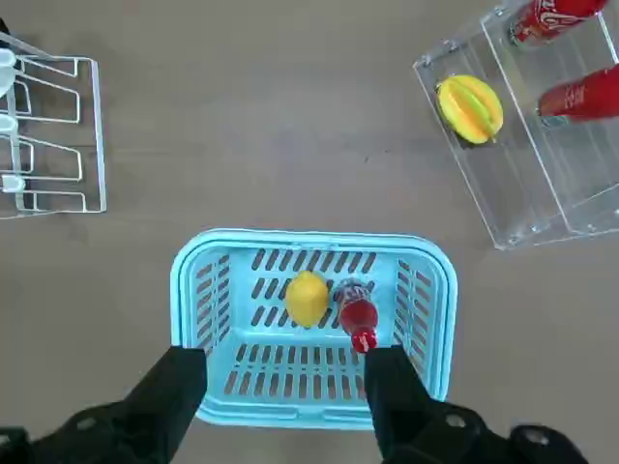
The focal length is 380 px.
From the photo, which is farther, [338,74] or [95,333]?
[95,333]

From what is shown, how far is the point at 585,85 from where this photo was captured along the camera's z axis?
1.298 feet

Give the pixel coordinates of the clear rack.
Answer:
(543, 207)

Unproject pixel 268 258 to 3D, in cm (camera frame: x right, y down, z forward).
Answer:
(-7.0, 3.6, 59.4)

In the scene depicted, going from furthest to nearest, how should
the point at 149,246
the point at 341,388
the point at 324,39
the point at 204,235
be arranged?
the point at 149,246 > the point at 324,39 > the point at 341,388 > the point at 204,235

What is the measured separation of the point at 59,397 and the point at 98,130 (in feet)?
1.50

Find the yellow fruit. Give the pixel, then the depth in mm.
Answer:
[307, 298], 547 mm

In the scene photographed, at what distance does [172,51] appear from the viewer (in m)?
0.55

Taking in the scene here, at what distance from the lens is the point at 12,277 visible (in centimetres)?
60.1

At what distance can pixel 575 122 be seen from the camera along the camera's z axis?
0.44 metres

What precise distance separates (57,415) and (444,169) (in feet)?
2.50

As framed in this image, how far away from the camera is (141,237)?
0.59m

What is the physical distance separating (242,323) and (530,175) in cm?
50.8

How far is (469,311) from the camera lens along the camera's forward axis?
605 mm

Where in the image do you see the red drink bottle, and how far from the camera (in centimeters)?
[356,313], 47.0 centimeters

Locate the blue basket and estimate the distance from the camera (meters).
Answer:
[427,290], 0.462 meters

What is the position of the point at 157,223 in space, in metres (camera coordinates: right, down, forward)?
(-0.244, -0.019, 0.587)

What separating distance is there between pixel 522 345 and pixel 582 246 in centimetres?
18.5

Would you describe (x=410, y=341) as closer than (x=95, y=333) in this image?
Yes

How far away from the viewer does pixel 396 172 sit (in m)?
0.57

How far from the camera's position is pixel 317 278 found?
560 mm
